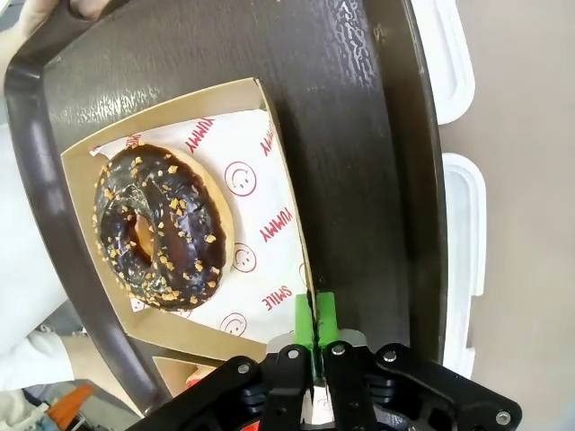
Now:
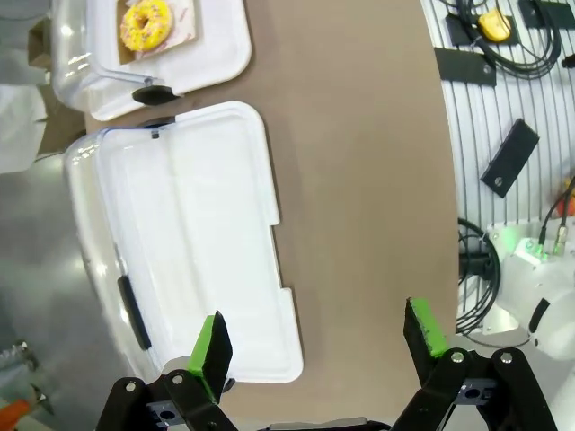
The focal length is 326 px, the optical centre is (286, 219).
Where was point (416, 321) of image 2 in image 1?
on the gripper
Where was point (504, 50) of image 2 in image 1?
out of view
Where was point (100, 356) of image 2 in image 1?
hidden
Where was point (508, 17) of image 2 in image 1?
out of view
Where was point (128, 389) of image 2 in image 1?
on the gripper
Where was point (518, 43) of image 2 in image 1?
out of view
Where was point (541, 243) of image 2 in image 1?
out of view
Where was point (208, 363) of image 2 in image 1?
on the gripper
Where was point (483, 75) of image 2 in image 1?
out of view
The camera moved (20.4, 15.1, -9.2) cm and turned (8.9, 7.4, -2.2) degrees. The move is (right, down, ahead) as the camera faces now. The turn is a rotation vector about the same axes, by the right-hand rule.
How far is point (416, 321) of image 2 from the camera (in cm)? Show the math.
Match in image 1: it moves with the camera, so can't triangulate
Estimated depth ≈ 12.2 cm
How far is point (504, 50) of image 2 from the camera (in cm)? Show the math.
Match in image 1: out of view, so can't triangulate
Estimated depth ≈ 45.3 cm
